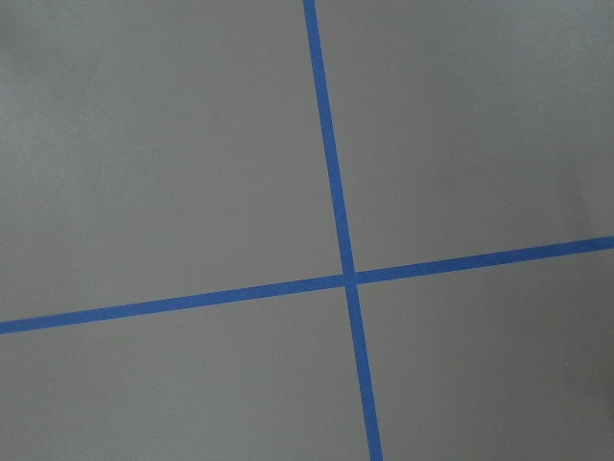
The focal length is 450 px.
the surface at (271,216) range from camera	37cm
the surface at (214,242) range from camera	37cm
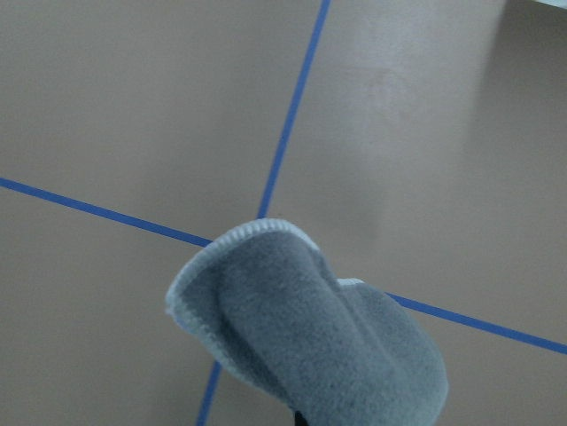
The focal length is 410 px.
the surface at (136,147) range from camera	49cm
the surface at (114,97) range from camera	50cm
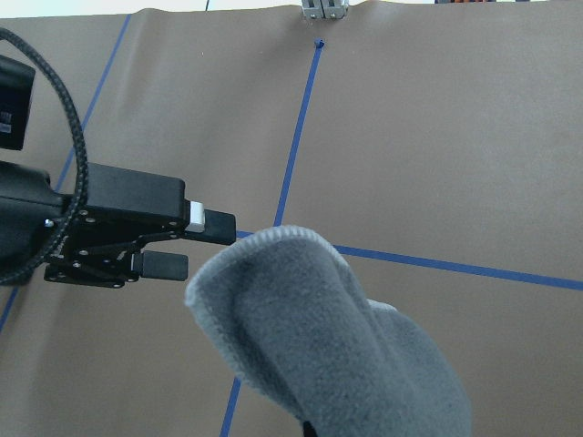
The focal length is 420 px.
the surface at (266,103) range from camera	65cm
the surface at (411,102) range from camera	59cm
